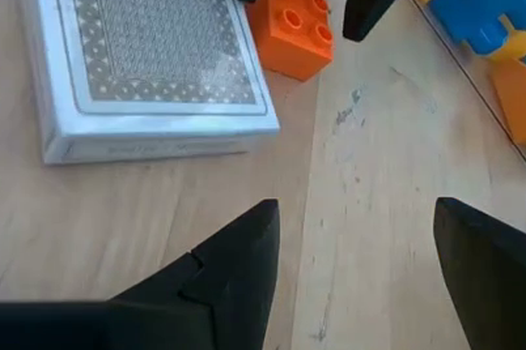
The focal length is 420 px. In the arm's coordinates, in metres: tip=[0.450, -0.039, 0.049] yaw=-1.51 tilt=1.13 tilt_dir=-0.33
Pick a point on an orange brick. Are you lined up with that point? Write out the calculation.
Orange brick: at (293, 3)
Where the gripper would land if it went straight down: (259, 261)
Gap right in the picture ≈ -0.011 m (measured parallel to the ground, though from here the point appears right of the landing spot)
Gap up in the picture ≈ 0.098 m
Picture right, in the arm's axes = (cos(yaw), sin(yaw)) = (cos(-1.51), sin(-1.51)) = (0.061, -0.998)
Picture up, in the arm's axes = (-sin(yaw), cos(yaw)) = (0.998, 0.061)
Move = gap right · picture right + gap up · picture up = -0.011 · (0.061, -0.998) + 0.098 · (0.998, 0.061) = (0.097, 0.017) m
New position = tip + move = (0.450, -0.039) + (0.097, 0.017) = (0.547, -0.022) m
Length of the move = √(0.097² + 0.017²) = 0.098 m
Lined up (within 0.02 m)? 0.098 ≥ 0.02, so no
